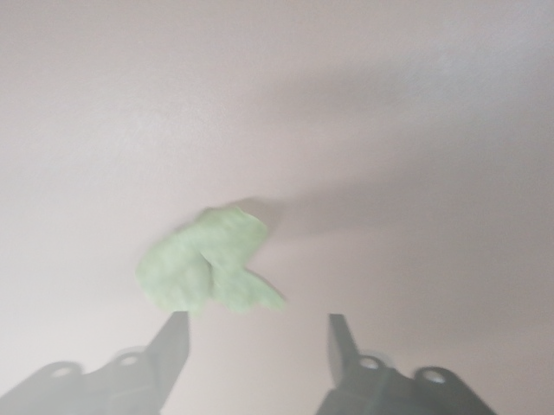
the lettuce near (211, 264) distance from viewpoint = 10.5 in
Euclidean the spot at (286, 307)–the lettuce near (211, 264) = 3.2 in
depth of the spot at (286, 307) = 11.7 in
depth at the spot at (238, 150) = 10.2 in
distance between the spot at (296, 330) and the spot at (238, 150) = 6.7 in
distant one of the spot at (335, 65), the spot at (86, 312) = The spot at (86, 312)
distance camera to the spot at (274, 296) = 11.2 in
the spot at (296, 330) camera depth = 12.0 in
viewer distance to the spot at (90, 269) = 11.0 in
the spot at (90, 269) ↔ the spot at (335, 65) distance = 10.1 in
